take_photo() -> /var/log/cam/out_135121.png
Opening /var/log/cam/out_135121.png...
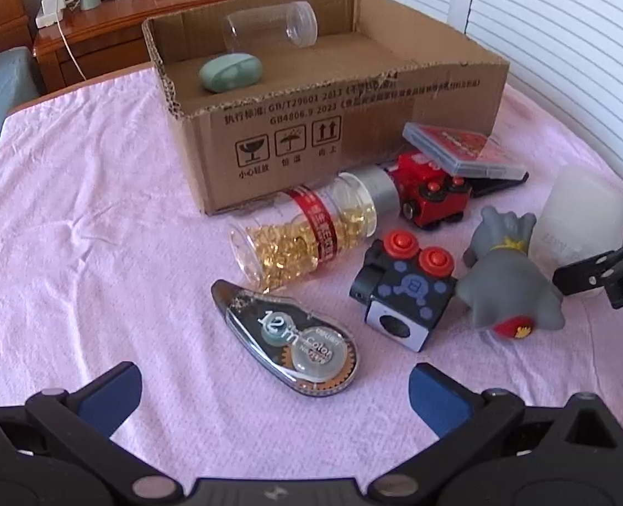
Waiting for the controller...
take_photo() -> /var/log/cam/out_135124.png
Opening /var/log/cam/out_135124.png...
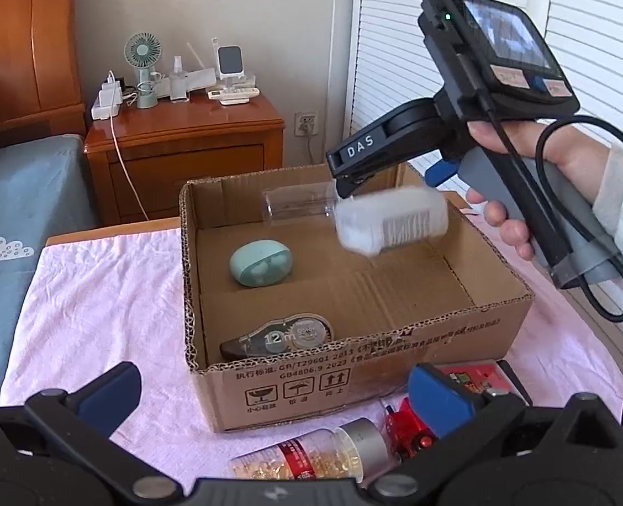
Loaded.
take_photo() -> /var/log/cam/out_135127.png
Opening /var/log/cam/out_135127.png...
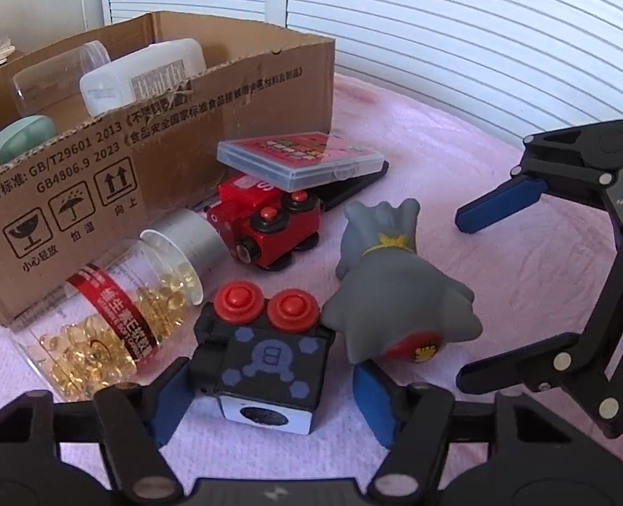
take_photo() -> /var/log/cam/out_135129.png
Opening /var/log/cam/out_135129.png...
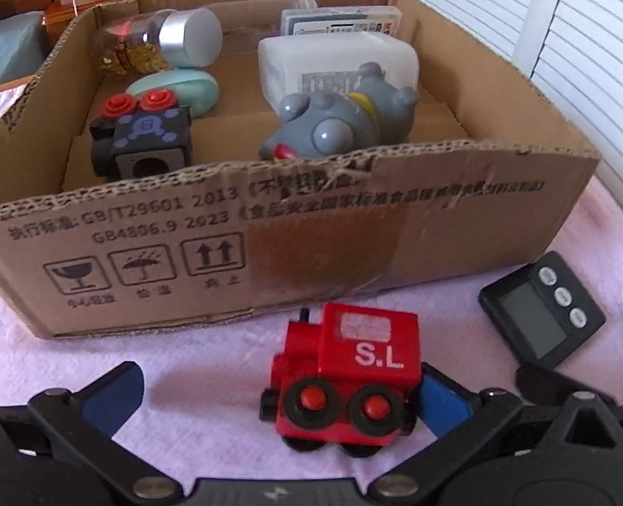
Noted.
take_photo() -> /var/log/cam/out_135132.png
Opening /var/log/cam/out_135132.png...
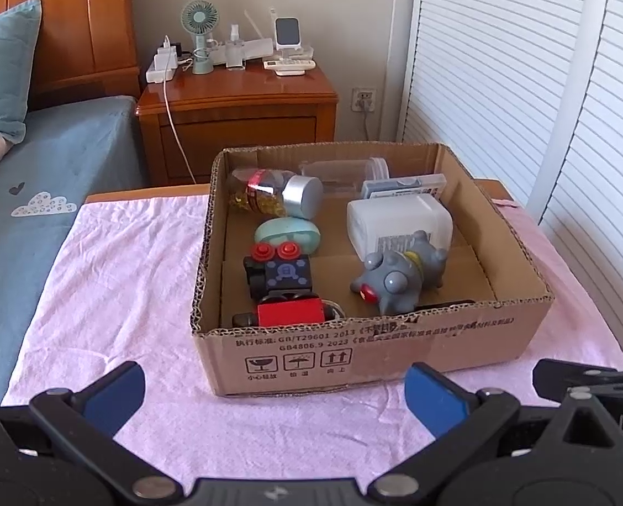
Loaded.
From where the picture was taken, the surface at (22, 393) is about 26cm away.
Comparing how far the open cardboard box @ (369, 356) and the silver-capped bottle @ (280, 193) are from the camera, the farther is the silver-capped bottle.
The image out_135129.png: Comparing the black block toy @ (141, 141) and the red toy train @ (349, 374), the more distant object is the black block toy.
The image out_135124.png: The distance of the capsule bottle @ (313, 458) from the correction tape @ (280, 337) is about 11cm.
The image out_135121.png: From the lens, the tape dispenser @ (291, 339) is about 20cm away.
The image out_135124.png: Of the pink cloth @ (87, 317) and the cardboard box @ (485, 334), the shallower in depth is the cardboard box.
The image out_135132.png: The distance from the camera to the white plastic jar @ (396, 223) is 35cm.
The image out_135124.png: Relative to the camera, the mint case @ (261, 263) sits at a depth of 36cm.
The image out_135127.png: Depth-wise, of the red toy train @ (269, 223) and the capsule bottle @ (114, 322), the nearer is the capsule bottle.
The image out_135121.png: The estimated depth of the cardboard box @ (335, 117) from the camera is 24cm.
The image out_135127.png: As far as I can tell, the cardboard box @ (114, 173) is 17cm from the camera.
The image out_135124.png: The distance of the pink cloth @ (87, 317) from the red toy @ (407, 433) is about 29cm.
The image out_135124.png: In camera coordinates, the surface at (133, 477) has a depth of 6cm.
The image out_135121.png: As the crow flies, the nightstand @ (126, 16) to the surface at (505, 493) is 100cm.
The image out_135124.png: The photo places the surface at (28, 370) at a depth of 28cm.
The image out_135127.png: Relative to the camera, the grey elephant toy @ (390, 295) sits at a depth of 14cm.
